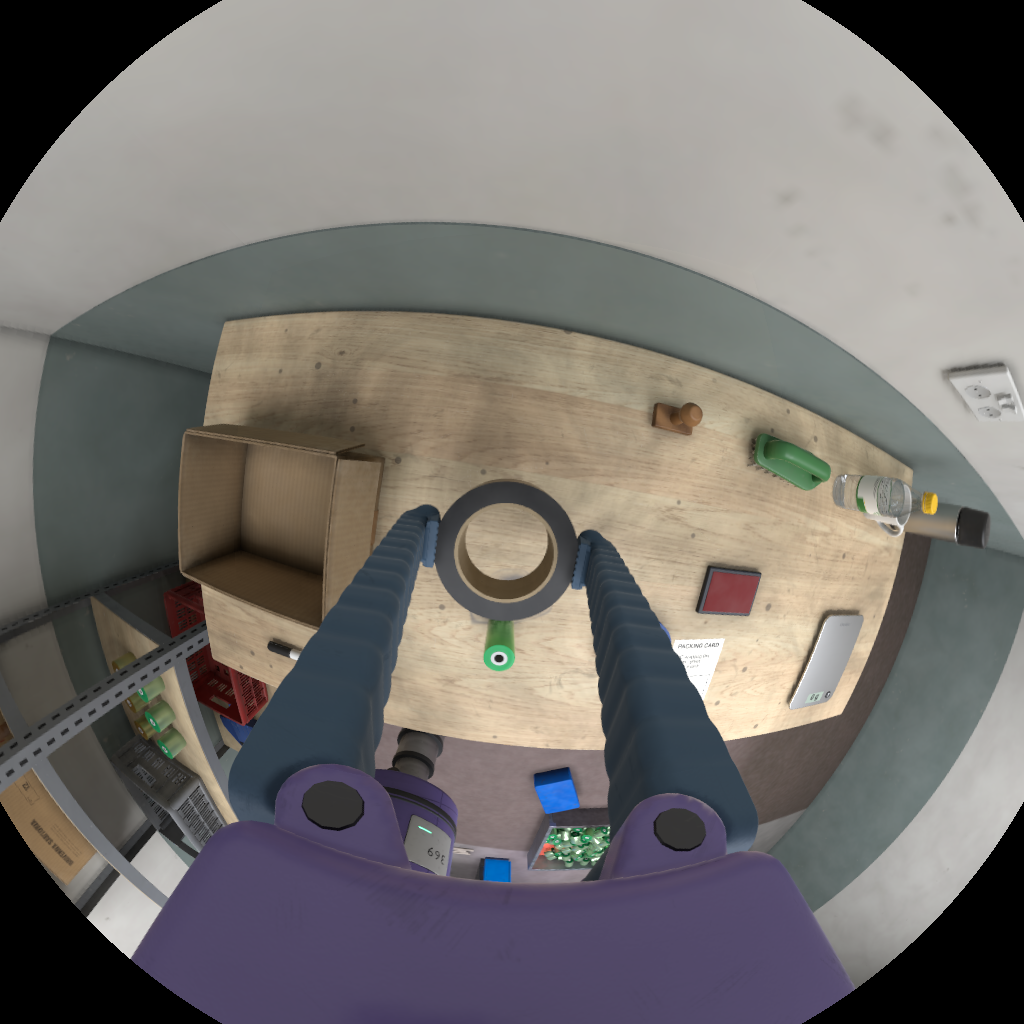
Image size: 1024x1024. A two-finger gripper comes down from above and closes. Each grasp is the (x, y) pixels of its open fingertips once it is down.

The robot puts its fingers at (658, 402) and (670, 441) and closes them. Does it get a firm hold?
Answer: No

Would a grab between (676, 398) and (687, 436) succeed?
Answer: Yes

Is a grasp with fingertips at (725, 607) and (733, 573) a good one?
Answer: No

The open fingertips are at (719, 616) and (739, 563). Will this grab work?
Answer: Yes

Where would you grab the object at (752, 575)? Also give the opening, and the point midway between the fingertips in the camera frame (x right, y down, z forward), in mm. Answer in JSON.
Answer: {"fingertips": [[721, 617], [736, 563]], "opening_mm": 90, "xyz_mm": [340, 123, 473]}

